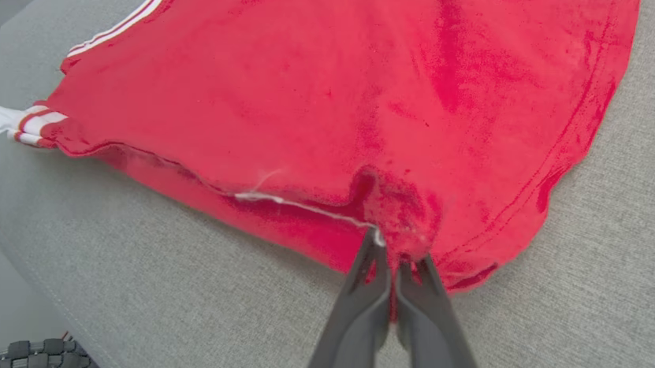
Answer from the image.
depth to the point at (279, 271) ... 22.4 centimeters
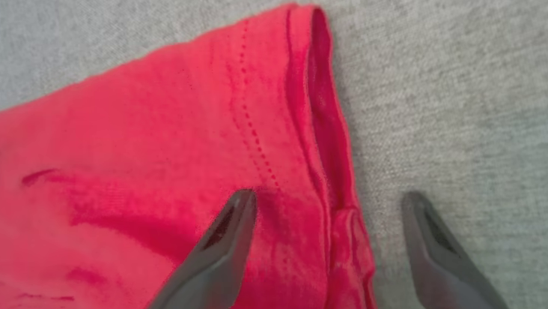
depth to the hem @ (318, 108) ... 9.7 centimeters
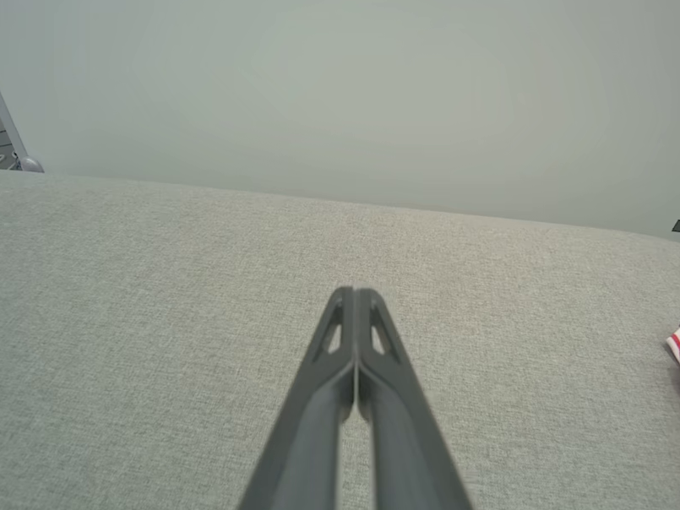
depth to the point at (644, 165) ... 56.5 centimeters
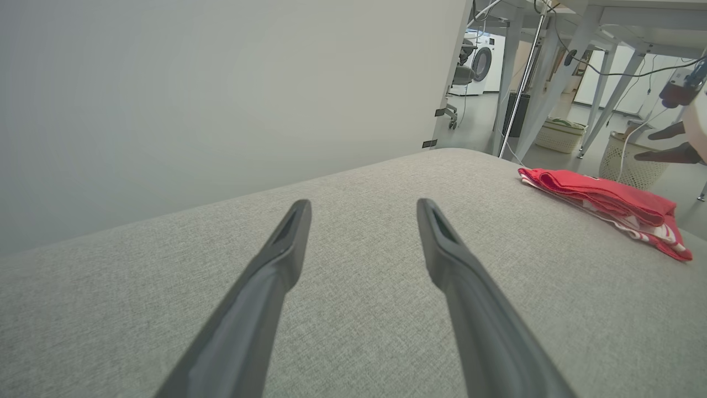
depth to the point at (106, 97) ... 36.0 centimeters
